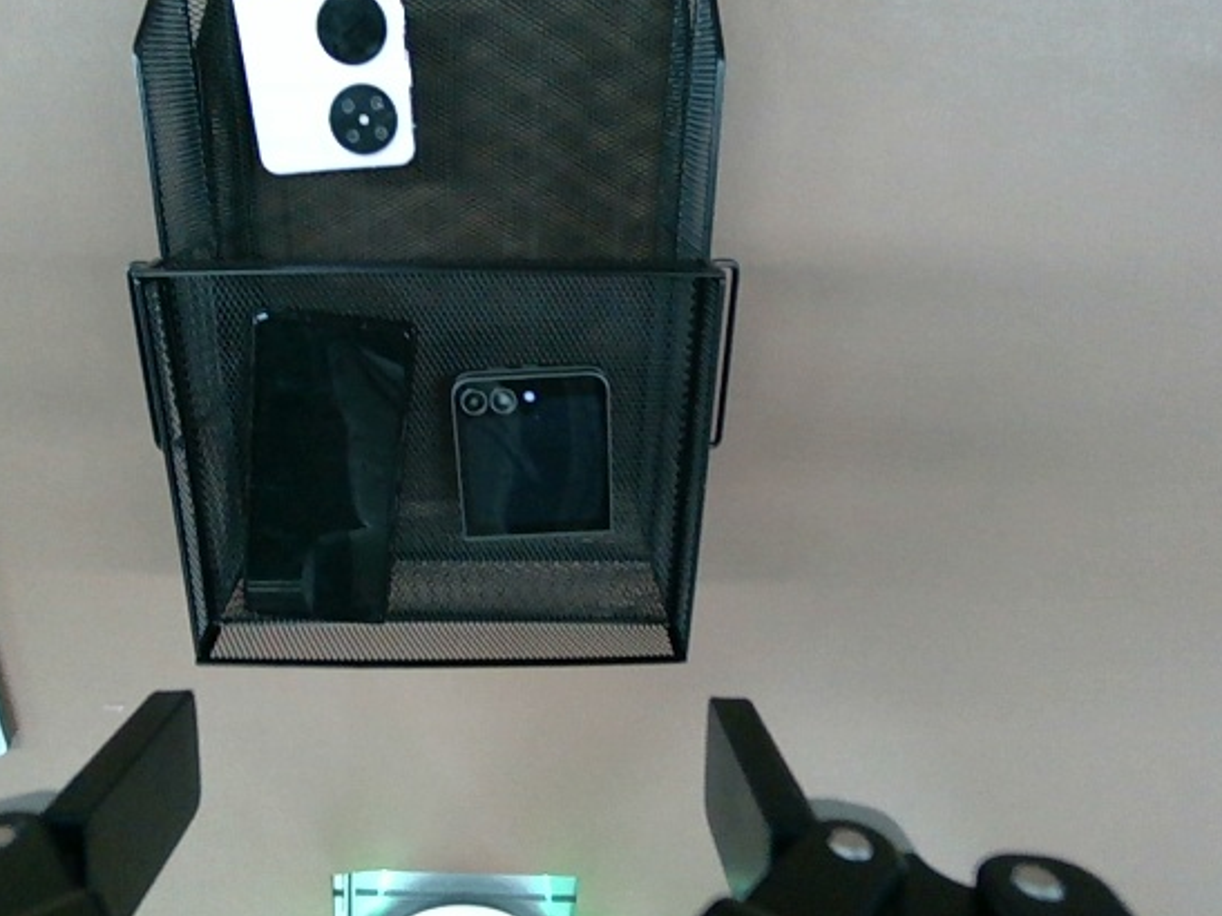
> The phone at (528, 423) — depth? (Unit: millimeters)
450mm
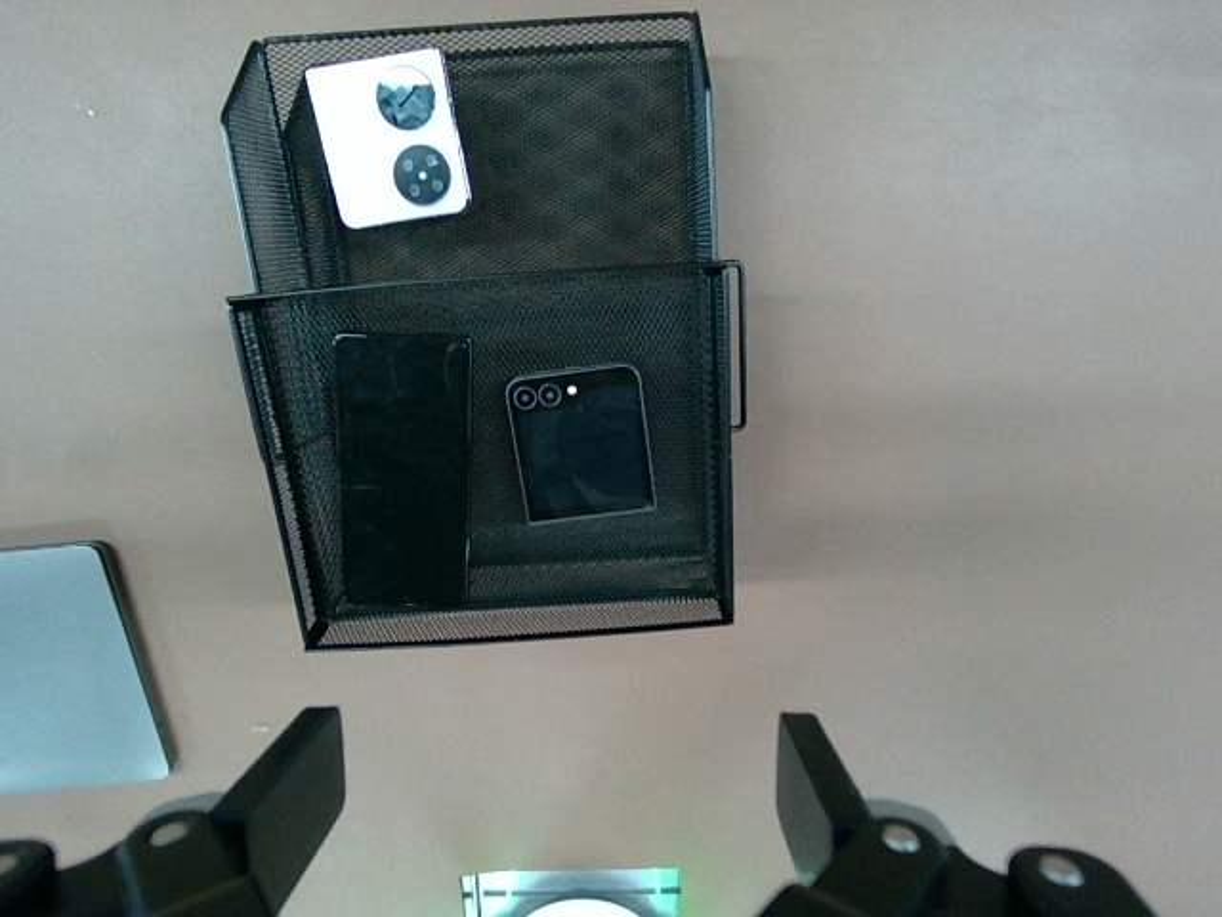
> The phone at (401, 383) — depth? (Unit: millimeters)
406mm
